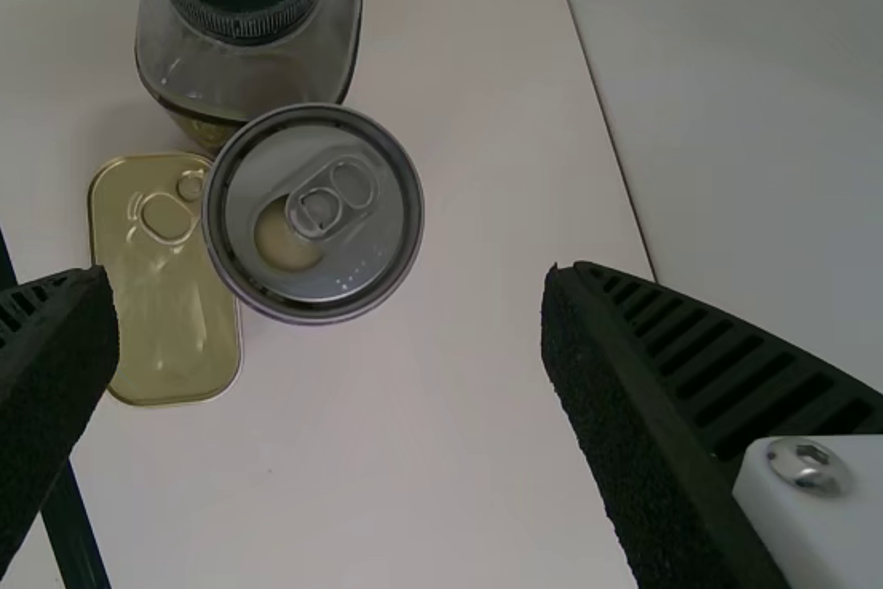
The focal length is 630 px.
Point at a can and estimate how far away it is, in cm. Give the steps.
Position in the image: (312, 193)
Edges: (203, 213), (422, 213)
Apparent size = 422 − 203 = 219 px
True size ≈ 5.4 cm
Depth = focal length × true size / apparent size = 630 × 5.4 / 219 = 15.5 cm
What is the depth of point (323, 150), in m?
0.156
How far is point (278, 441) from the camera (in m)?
0.298
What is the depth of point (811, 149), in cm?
22.2
